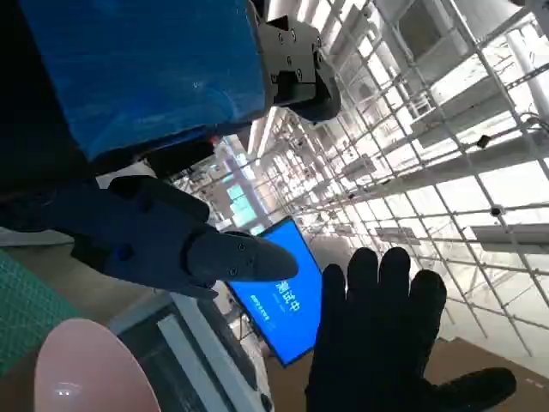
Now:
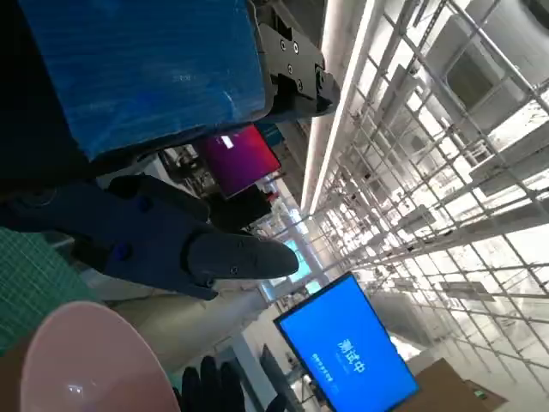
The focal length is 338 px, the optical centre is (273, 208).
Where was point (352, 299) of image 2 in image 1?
[293, 244]
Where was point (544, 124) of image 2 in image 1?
[481, 79]
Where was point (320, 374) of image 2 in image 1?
[258, 314]
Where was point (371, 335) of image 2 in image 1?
[308, 276]
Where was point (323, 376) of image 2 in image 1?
[261, 315]
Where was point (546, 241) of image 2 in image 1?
[469, 191]
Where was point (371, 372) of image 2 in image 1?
[306, 310]
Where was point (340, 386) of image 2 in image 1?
[277, 324]
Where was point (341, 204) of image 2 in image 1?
[288, 150]
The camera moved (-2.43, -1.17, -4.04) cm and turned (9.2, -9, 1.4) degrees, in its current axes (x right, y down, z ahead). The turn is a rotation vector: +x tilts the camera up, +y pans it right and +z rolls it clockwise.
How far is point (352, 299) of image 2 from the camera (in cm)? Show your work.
In image 1: (293, 244)
Lens distortion: small
With the camera's turn undone = (293, 244) rotated by (-9.2, 9, -1.4) degrees = (350, 301)
Parallax in x = 350 - 352 = -2 px, too small to triangulate
Depth by eye ≈ 120.2 cm
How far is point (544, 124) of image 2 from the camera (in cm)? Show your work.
In image 1: (481, 79)
Lens distortion: small
With the camera's turn undone = (481, 79) rotated by (-9.2, 9, -1.4) degrees = (546, 121)
Parallax in y = 121 - 124 = -3 px, too small to triangulate
Depth by eye ≈ 247.2 cm
